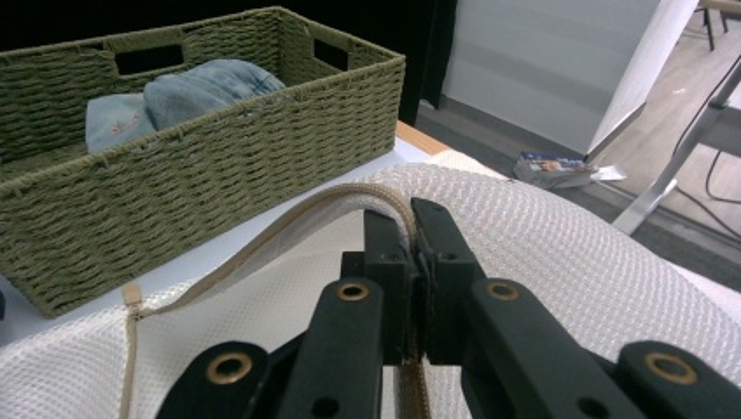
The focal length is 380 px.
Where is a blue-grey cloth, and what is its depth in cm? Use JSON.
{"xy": [184, 95], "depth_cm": 36.1}
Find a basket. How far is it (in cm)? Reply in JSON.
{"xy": [107, 212], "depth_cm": 27.5}
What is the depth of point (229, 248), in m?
0.349
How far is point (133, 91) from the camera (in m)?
0.466
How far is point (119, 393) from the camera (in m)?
0.222
